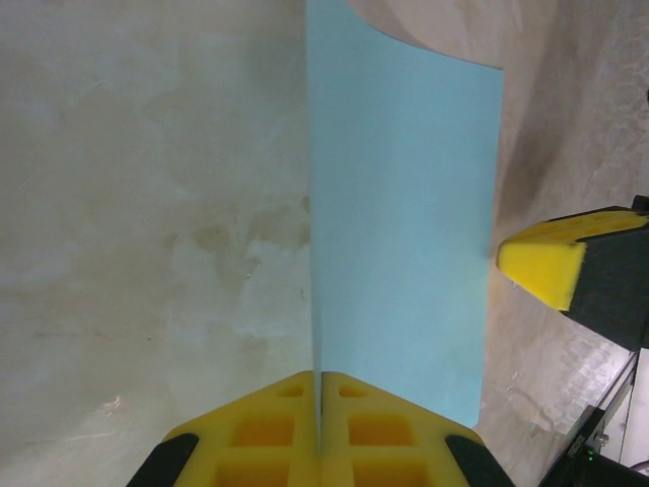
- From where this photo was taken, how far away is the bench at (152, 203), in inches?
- about 3.7 inches
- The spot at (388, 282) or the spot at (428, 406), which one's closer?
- the spot at (388, 282)
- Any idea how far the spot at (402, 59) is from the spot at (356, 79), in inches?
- about 1.0 inches
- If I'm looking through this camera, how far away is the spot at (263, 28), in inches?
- about 4.2 inches
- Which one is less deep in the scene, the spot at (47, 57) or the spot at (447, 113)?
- the spot at (47, 57)
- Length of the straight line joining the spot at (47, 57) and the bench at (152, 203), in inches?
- about 1.4 inches
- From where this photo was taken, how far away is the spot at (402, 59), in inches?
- about 5.7 inches
